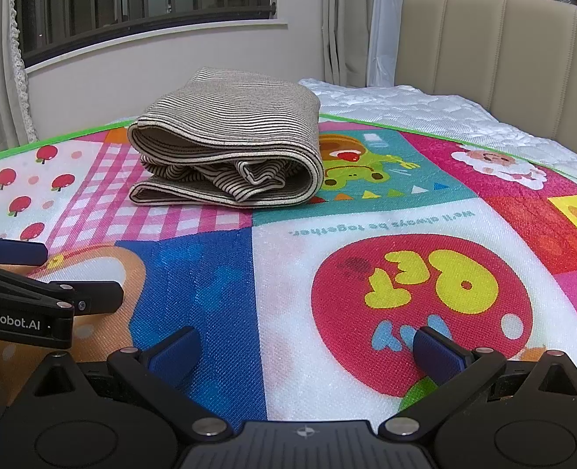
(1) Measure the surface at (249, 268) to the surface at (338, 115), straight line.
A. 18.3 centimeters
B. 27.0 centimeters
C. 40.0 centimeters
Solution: C
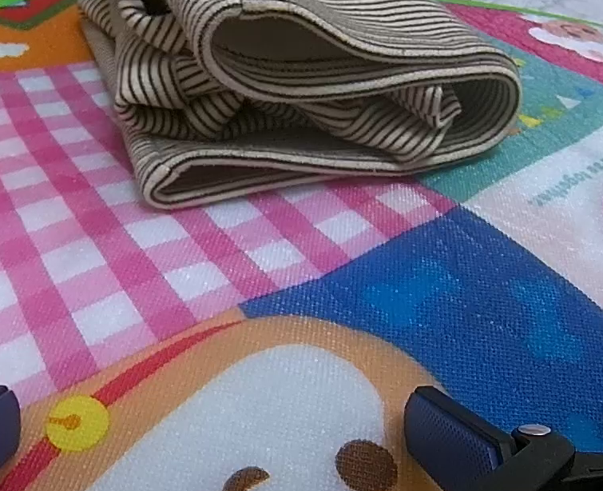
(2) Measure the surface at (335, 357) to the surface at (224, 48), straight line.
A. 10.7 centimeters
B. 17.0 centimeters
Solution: A
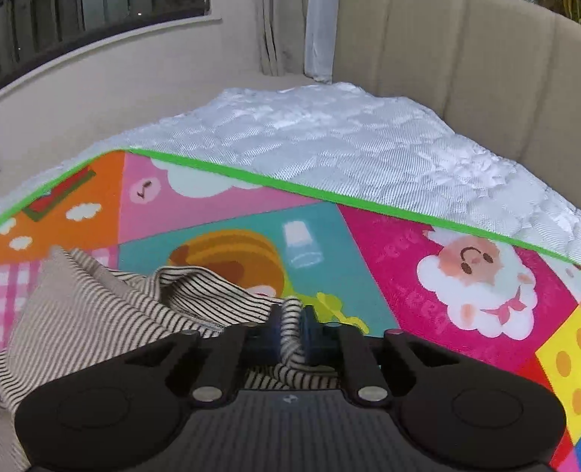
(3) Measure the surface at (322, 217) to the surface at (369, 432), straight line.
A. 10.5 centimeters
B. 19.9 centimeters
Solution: B
